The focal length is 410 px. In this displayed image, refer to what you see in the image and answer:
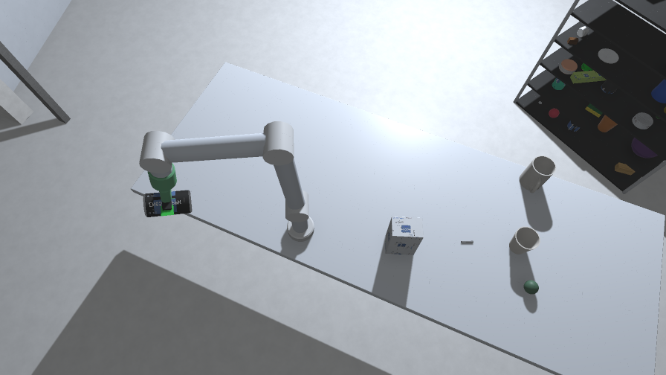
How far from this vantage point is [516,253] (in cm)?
135.1

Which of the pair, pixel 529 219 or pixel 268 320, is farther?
pixel 268 320

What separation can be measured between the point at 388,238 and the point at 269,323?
3.110 ft

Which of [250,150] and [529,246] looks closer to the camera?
[250,150]

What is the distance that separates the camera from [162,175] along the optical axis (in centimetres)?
100.1

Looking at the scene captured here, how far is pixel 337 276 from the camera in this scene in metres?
1.321

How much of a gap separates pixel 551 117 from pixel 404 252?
5.697 feet

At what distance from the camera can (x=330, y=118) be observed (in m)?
1.608

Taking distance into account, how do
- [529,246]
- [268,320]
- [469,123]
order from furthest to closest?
1. [469,123]
2. [268,320]
3. [529,246]

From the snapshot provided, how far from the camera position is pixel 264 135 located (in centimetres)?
91.5

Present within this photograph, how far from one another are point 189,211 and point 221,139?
33.7 centimetres

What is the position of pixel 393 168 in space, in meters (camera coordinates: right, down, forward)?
(0.221, -0.069, 1.506)

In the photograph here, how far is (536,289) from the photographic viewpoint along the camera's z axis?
4.157 feet

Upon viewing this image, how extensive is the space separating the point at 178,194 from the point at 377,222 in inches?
25.44

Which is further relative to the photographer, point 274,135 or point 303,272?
point 303,272

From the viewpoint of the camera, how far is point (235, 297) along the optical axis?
2016mm

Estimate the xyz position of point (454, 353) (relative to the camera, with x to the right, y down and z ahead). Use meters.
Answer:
(0.561, 0.763, 1.907)

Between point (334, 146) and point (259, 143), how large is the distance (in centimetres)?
66.5

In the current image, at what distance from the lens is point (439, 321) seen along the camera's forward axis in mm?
1259

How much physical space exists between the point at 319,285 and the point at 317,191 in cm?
75.2

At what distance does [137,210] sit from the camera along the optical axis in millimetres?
2228

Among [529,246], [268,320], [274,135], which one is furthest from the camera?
[268,320]

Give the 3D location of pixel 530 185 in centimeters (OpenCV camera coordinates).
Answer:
(68.9, -0.6, 144.4)
